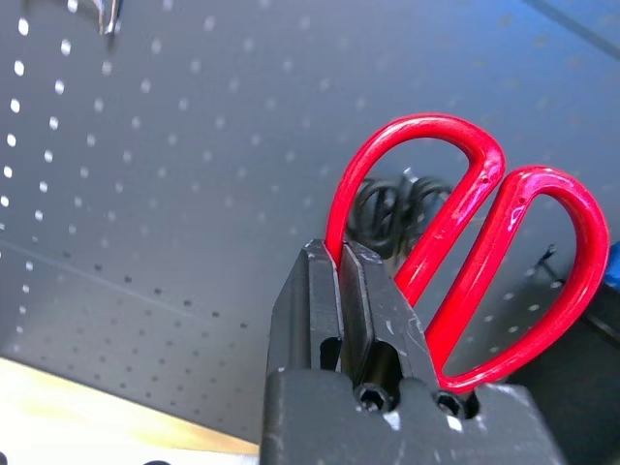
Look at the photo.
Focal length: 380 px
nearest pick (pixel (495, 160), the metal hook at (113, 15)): pixel (495, 160)
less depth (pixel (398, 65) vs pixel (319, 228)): pixel (398, 65)
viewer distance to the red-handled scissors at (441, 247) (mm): 109
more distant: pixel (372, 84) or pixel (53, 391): pixel (53, 391)
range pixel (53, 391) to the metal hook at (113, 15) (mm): 313
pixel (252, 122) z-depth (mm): 230
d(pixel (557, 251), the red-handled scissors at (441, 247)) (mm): 201
